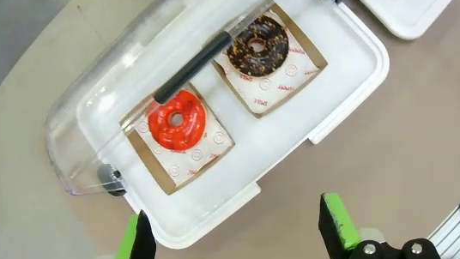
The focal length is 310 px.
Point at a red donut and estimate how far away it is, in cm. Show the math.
Pixel: (175, 136)
Endpoints: (156, 140), (203, 107)
Apparent size = sqrt((203 - 156)^2 + (140 - 107)^2) = 57 px
Real size ≈ 8.7 cm
Depth = focal length * real size / apparent size = 310 * 8.7 / 57 = 47.3 cm
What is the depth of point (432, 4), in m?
0.398
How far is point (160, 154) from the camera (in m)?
0.477
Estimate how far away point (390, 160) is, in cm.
41.2
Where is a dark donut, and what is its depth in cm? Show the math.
Pixel: (264, 31)
Endpoints: (239, 71), (283, 27)
Apparent size = sqrt((283 - 239)^2 + (71 - 27)^2) = 62 px
Real size ≈ 9.2 cm
Depth = focal length * real size / apparent size = 310 * 9.2 / 62 = 46.0 cm
